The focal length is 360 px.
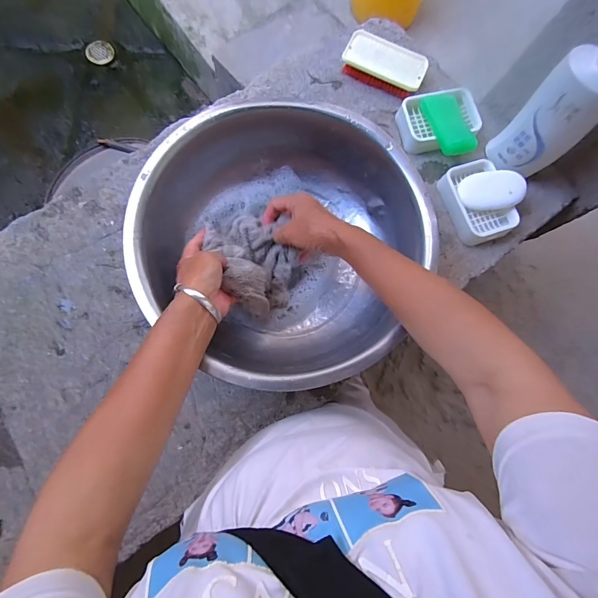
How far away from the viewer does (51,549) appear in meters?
0.241

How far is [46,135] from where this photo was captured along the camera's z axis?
4.849ft

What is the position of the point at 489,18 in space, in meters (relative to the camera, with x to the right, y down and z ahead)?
(0.858, -1.265, 1.602)

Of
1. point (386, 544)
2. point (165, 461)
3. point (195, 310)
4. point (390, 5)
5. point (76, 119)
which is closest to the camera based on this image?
point (386, 544)

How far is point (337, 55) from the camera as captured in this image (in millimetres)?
598

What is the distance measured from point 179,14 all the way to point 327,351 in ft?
5.126

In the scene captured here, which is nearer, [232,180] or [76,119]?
[232,180]

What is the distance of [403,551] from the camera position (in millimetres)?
184

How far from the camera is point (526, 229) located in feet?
1.828

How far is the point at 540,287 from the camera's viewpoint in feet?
3.942

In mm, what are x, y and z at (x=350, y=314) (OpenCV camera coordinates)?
(73, 21, 500)

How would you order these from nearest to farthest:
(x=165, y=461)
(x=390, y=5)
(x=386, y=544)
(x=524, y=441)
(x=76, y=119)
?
1. (x=386, y=544)
2. (x=524, y=441)
3. (x=165, y=461)
4. (x=390, y=5)
5. (x=76, y=119)

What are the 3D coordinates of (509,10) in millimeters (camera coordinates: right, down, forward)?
(917, -1260, 1550)

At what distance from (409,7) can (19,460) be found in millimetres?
1732

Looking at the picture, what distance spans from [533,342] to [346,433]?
116.0 centimetres

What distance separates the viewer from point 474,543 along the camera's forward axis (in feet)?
0.608

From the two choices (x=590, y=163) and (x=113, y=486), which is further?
(x=590, y=163)

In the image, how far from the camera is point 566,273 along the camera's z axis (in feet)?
3.877

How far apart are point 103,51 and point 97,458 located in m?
1.889

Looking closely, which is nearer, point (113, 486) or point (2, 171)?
point (113, 486)

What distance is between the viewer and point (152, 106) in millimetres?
1540

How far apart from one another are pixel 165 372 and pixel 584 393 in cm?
135.9

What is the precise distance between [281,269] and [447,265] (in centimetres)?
24.9
